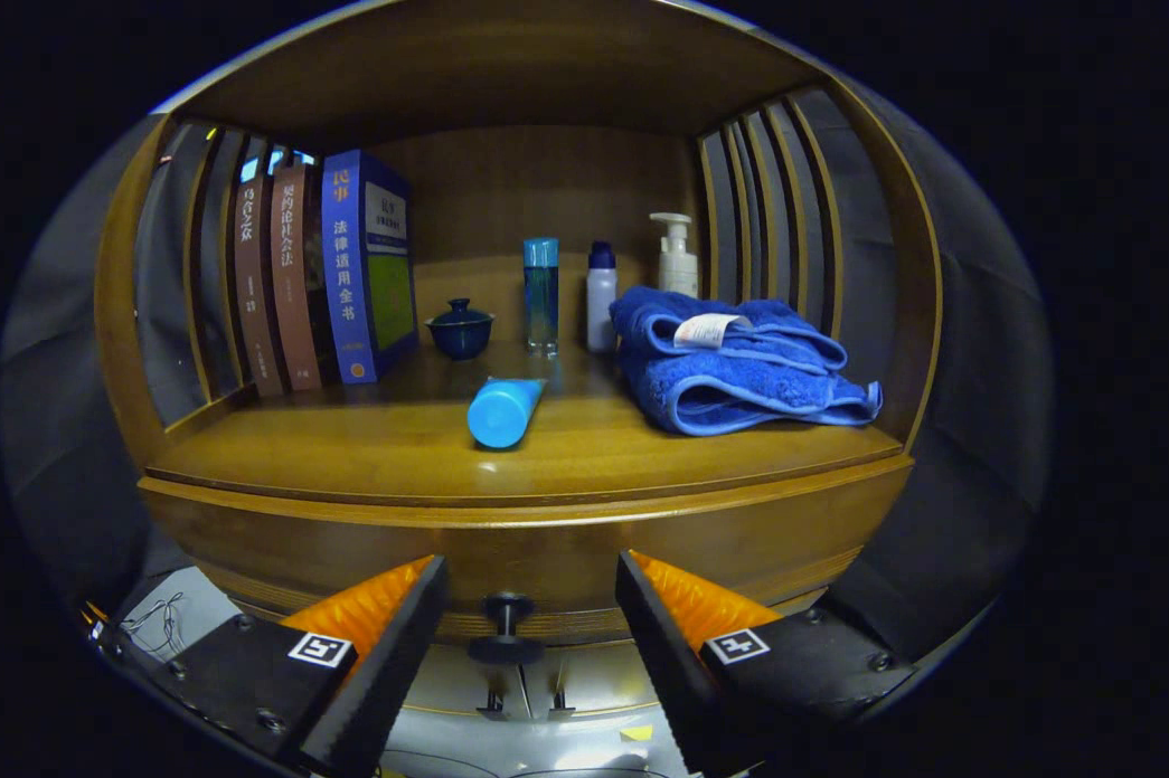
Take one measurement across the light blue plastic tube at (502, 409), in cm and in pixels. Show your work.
True span ≈ 3.1 cm
Endpoints: (474, 399), (530, 420)
Apparent span = √((530 - 474)² + (420 - 399)²) = 60 px
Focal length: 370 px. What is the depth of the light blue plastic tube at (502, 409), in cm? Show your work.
Distance = focal length × true span / apparent span = 370 × 3.1 / 60 = 19.1 cm
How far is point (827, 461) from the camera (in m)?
0.156
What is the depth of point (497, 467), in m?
0.178
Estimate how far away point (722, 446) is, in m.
0.184
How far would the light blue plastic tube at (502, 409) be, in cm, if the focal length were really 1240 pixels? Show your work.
Distance = focal length × true span / apparent span = 1240 × 3.1 / 60 = 64.1 cm
